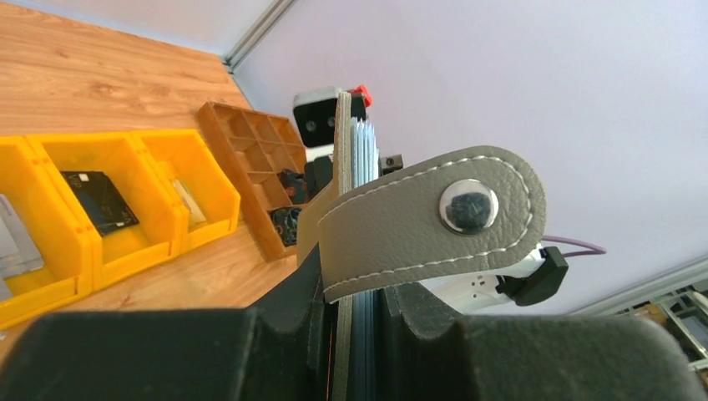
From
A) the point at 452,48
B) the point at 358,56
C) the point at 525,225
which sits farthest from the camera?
the point at 358,56

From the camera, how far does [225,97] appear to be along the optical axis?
86.6 centimetres

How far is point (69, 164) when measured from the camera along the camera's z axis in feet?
1.502

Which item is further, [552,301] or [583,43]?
[552,301]

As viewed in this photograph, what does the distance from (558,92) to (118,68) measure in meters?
0.856

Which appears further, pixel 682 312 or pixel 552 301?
pixel 682 312

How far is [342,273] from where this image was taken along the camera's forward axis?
0.282ft

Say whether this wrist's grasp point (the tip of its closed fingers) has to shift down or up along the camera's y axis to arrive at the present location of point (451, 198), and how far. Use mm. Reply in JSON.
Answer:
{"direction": "up", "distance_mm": 20}

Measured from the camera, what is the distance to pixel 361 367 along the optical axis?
90 mm

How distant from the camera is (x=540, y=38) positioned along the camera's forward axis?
735 millimetres

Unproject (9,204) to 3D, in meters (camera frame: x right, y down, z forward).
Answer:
(-0.389, 0.000, 0.395)

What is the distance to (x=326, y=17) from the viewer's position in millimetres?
894

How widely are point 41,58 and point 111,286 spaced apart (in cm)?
37.4

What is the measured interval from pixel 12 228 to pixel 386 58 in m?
0.747

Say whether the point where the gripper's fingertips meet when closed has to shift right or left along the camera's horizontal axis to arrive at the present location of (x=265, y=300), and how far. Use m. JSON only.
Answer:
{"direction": "left", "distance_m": 0.022}

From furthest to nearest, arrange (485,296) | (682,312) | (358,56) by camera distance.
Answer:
(682,312) > (358,56) > (485,296)

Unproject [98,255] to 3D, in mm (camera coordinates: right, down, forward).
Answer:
(-286, 56, 390)

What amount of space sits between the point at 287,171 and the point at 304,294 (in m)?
0.704

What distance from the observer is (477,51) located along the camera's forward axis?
784mm

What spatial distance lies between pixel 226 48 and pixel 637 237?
1.074 meters

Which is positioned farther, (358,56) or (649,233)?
(358,56)

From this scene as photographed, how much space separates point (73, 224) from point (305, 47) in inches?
28.23

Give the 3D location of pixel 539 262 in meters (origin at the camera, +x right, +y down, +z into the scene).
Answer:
(0.233, 0.076, 0.465)

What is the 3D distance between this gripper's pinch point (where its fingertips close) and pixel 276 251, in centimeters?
54.6

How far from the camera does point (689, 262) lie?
2.343 ft

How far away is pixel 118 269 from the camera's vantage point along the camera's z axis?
0.422 m

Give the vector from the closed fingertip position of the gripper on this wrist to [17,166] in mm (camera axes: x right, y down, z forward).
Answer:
(-364, -58, 230)
